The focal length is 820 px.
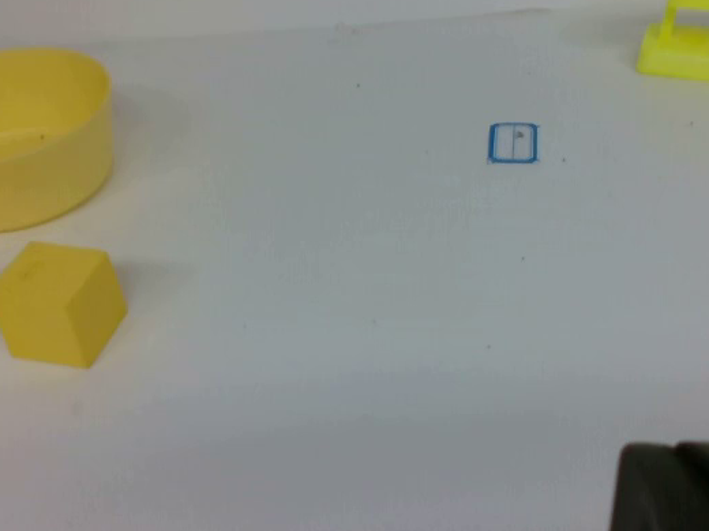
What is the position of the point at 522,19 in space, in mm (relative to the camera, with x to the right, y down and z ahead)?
(119, -174, 592)

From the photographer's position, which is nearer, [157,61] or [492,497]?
[492,497]

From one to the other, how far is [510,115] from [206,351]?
0.244 metres

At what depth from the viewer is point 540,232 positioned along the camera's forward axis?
41.3 cm

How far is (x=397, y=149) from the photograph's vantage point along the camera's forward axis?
0.478m

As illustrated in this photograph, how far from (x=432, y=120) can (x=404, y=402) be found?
21.9cm

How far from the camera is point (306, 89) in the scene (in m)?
0.537

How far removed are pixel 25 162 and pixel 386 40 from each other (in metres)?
0.277

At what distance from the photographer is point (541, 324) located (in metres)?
0.364

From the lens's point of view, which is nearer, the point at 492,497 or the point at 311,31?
the point at 492,497

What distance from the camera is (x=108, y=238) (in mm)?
429

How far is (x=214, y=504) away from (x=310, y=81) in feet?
1.048

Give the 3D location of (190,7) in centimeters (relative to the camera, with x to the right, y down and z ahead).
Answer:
(-11.7, -18.3, 59.3)

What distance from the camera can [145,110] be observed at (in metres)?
0.528

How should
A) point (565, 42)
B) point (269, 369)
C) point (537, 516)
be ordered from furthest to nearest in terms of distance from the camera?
1. point (565, 42)
2. point (269, 369)
3. point (537, 516)

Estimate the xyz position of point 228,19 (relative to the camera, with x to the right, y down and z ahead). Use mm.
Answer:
(-91, -177, 600)

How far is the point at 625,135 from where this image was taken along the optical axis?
474 millimetres

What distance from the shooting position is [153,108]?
52.9cm

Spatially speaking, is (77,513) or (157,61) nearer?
(77,513)

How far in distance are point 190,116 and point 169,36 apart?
0.118 m

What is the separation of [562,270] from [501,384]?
0.078 m

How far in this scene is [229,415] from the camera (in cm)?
33.6

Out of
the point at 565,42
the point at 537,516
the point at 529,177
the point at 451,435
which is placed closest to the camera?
the point at 537,516
